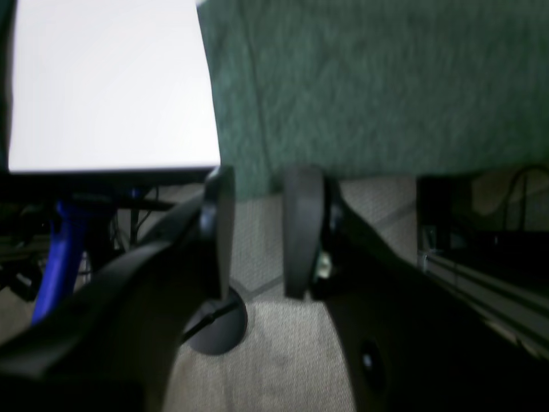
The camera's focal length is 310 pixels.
Which has the lower depth value, the spot at pixel [517, 63] or the spot at pixel [104, 143]?
Answer: Going with the spot at pixel [517, 63].
Less than 9 cm between the lens and the spot at pixel [372, 117]? Answer yes or no.
Answer: no
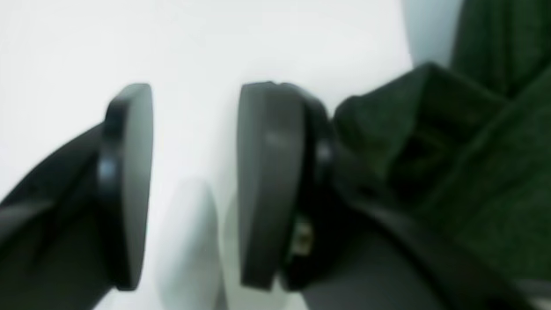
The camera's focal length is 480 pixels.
Less than 30 cm between the lens and the spot at pixel [432, 189]? Answer yes or no.
Answer: yes
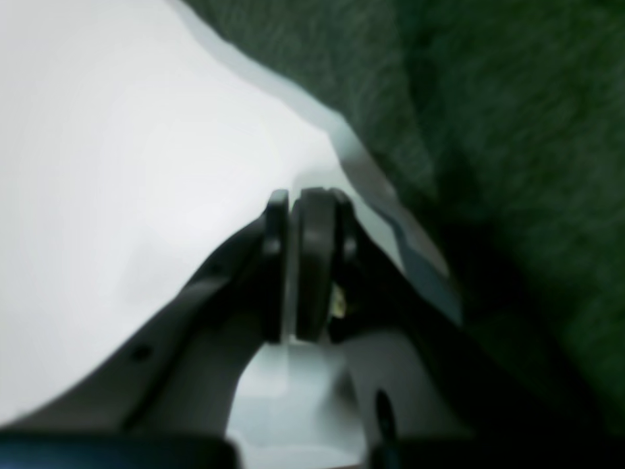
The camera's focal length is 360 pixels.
Less than 6 cm between the lens and the spot at pixel [404, 40]? Answer yes or no.
Answer: no
